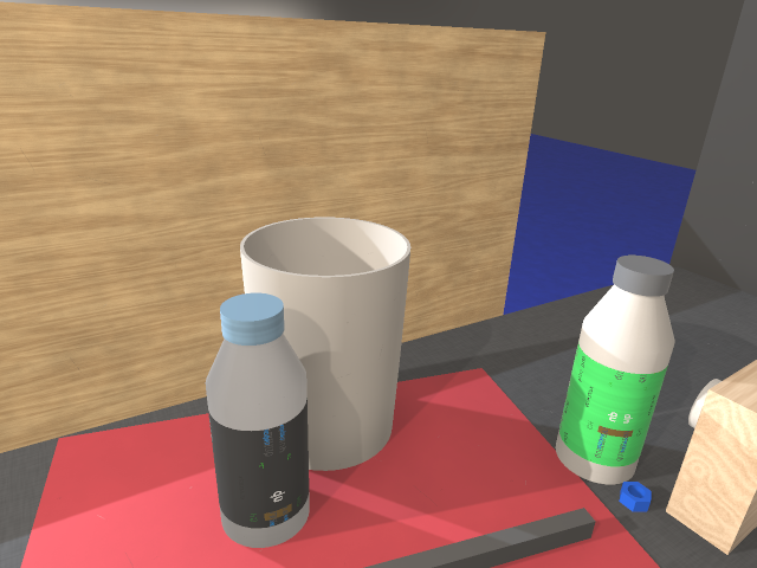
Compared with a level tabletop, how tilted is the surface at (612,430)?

around 90 deg

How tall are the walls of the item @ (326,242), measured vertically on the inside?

around 13.4 centimeters

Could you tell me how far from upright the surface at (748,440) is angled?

around 0 deg

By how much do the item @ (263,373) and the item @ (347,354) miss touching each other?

around 0.9 centimeters

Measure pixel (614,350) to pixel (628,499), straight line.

around 9.6 centimeters

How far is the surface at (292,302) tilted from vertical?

around 1 deg

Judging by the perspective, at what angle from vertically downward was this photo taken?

around 65 deg

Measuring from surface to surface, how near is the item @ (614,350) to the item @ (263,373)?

around 17.0 centimeters

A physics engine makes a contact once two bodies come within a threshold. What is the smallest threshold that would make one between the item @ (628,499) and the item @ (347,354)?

around 15.0 centimeters

